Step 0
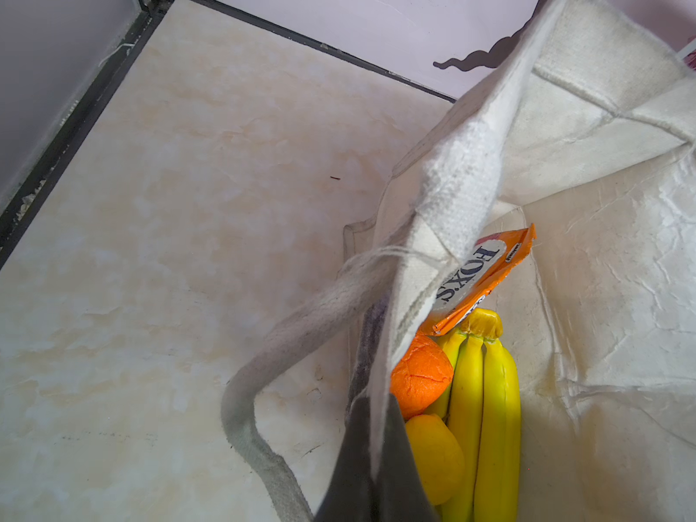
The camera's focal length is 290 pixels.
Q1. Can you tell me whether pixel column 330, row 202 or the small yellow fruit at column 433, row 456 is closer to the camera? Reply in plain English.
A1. Of pixel column 330, row 202 and the small yellow fruit at column 433, row 456, the lower depth value goes to the small yellow fruit at column 433, row 456.

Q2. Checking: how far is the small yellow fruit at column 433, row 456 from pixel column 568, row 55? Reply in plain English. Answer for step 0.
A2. The actual distance between the small yellow fruit at column 433, row 456 and pixel column 568, row 55 is close to 26.4cm.

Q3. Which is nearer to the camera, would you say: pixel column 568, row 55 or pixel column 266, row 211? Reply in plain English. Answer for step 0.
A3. Pixel column 568, row 55 and pixel column 266, row 211 differ in depth, and the closer of them is pixel column 568, row 55.

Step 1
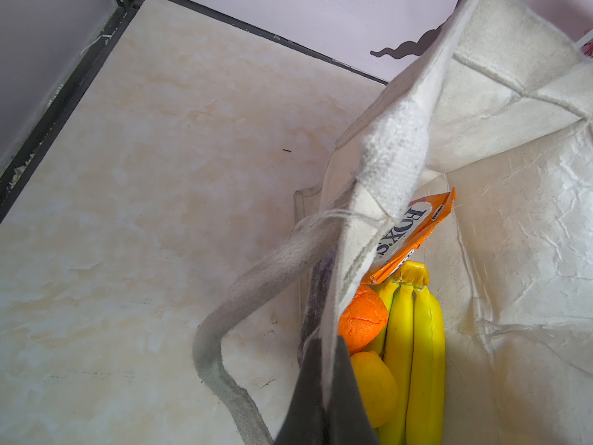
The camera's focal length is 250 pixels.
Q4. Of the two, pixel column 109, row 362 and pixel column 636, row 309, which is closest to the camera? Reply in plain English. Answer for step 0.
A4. Between pixel column 109, row 362 and pixel column 636, row 309, the lens is nearest to pixel column 636, row 309.

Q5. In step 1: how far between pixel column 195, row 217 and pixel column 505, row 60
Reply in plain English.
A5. Pixel column 195, row 217 and pixel column 505, row 60 are 32.8cm apart.

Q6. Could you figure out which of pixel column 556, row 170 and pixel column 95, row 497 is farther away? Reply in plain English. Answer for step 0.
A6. Of pixel column 556, row 170 and pixel column 95, row 497, the one farther from the camera is pixel column 95, row 497.

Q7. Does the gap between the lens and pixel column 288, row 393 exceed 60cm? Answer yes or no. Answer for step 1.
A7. No.

